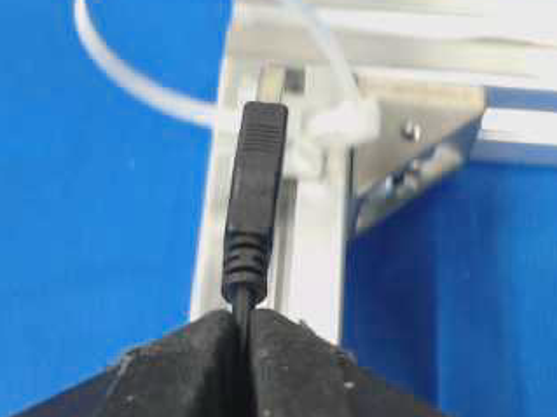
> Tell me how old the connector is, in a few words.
Can't tell from the photo.
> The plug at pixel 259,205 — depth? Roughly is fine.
7 in
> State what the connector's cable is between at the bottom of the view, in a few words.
Between the gripper's fingers.
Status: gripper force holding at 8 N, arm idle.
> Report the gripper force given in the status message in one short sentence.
The gripper force is 8 N.
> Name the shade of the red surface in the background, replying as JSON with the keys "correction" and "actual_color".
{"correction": "The background surface is not red.", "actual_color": "blue"}
